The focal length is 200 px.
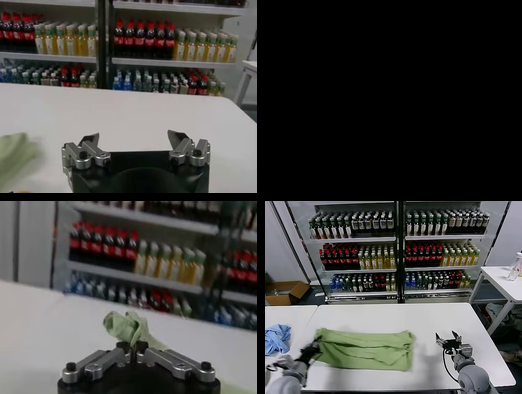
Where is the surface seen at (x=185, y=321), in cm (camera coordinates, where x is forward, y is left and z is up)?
(56.8, -15.5, -6.7)

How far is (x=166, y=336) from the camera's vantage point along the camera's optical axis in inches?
18.71

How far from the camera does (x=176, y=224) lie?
3.886 feet

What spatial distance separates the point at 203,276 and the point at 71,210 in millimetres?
948

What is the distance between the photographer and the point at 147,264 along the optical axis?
127.2 centimetres

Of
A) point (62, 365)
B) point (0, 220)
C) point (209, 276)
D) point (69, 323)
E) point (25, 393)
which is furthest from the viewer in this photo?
point (0, 220)

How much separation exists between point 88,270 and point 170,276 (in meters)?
0.514

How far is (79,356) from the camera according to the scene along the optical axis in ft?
1.143

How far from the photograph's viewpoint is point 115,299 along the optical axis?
1.365 metres

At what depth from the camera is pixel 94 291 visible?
1.330m

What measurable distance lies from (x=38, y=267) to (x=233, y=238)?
1.690 m

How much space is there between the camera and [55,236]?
1.156 m

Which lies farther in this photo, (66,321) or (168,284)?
(168,284)

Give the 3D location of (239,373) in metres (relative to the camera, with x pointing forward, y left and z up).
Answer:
(0.399, -0.212, -0.145)

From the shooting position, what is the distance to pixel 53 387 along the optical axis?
278 mm

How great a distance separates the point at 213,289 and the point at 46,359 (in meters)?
1.085

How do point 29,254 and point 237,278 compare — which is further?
point 29,254

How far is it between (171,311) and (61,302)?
94.6 cm

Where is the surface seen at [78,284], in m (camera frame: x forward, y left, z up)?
(1.389, 0.343, 0.091)

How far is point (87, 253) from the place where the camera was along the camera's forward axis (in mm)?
1281

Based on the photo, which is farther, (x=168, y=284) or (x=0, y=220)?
(x=0, y=220)

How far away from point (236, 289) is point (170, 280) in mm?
412

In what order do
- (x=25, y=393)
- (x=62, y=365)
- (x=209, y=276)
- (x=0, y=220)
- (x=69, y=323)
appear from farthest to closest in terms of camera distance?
(x=0, y=220)
(x=209, y=276)
(x=69, y=323)
(x=62, y=365)
(x=25, y=393)
